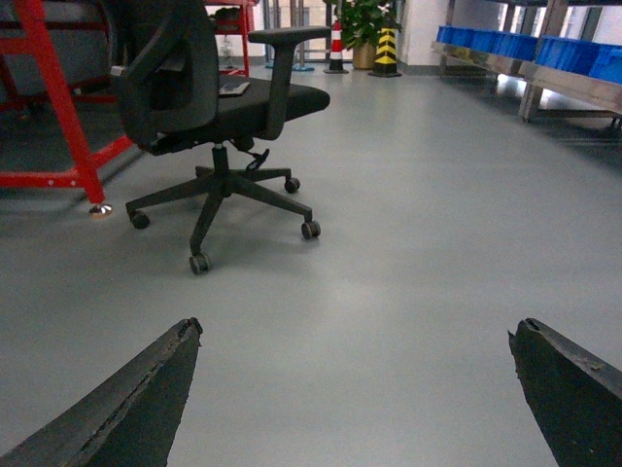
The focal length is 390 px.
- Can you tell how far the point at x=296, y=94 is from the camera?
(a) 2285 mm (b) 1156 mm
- (b) 1156 mm
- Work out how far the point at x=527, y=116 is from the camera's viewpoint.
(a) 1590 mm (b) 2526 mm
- (b) 2526 mm
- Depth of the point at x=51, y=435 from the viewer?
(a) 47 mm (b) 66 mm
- (b) 66 mm
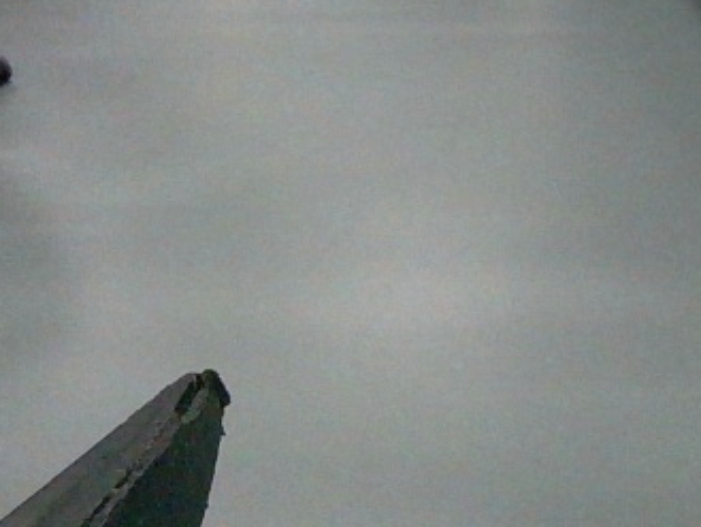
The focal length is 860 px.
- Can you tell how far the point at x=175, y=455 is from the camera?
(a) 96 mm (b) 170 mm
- (a) 96 mm
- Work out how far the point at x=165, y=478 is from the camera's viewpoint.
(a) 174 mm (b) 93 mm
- (b) 93 mm
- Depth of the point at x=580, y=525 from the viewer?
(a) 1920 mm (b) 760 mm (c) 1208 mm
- (b) 760 mm
